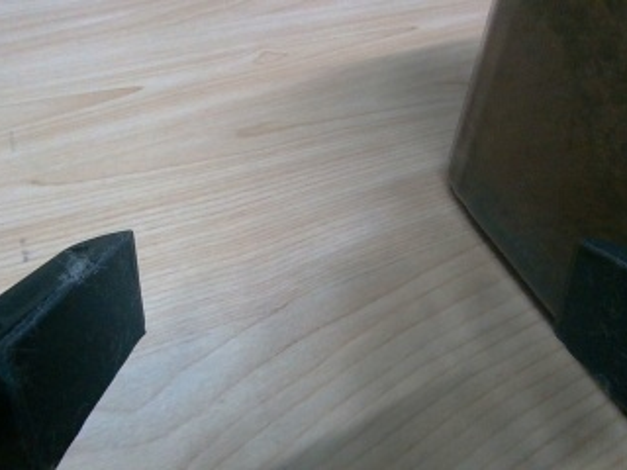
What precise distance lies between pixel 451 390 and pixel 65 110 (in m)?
0.210

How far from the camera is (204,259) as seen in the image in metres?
0.161

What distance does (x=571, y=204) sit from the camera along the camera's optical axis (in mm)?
115

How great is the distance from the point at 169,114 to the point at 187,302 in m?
0.105

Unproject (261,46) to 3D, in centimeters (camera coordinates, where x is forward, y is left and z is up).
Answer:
(24.9, 3.1, 11.2)

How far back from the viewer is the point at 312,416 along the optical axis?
0.130 meters

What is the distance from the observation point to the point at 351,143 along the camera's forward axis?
0.204 metres

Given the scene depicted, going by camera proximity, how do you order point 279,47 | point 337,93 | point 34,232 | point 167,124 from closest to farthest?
point 34,232 → point 167,124 → point 337,93 → point 279,47

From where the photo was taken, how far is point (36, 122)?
0.197m

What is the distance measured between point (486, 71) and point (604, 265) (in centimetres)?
8.8

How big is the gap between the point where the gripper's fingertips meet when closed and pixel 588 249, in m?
0.054

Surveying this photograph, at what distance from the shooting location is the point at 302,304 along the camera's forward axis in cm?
15.3

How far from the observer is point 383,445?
127 mm

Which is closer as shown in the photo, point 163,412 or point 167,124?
point 163,412

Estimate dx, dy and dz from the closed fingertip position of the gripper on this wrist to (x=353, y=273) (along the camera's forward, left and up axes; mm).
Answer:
(49, -6, -8)

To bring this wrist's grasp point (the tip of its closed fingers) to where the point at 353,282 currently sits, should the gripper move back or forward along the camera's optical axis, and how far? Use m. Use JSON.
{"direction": "forward", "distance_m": 0.046}

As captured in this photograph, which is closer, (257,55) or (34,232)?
(34,232)

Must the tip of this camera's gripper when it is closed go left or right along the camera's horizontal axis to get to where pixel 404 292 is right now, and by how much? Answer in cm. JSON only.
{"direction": "right", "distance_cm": 2.5}

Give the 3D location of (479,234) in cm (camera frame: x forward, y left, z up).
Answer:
(17.7, -6.9, 0.0)

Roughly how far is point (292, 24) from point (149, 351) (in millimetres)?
217

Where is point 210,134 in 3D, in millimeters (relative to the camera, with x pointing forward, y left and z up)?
(201, 49, 48)

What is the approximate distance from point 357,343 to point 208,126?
0.126 m

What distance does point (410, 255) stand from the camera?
0.551 ft

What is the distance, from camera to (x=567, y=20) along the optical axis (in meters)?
0.098

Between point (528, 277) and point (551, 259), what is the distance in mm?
24

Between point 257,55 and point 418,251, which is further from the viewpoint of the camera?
point 257,55

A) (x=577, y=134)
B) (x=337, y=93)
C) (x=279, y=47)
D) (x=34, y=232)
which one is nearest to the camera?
(x=577, y=134)
